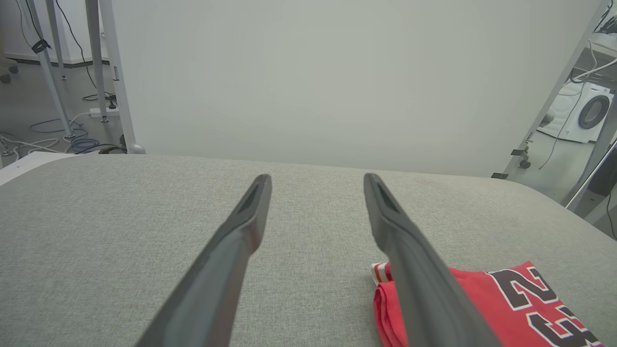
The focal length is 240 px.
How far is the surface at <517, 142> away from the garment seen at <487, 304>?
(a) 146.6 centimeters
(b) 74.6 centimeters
b
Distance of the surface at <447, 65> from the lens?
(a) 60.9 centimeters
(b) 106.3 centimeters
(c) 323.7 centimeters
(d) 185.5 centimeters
a
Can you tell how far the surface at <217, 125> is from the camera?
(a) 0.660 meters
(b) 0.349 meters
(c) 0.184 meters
a
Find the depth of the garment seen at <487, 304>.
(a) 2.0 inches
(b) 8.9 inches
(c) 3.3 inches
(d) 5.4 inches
b
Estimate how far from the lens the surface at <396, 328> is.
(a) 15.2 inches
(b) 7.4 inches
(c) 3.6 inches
b
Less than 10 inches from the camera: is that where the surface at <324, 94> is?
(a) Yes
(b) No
b
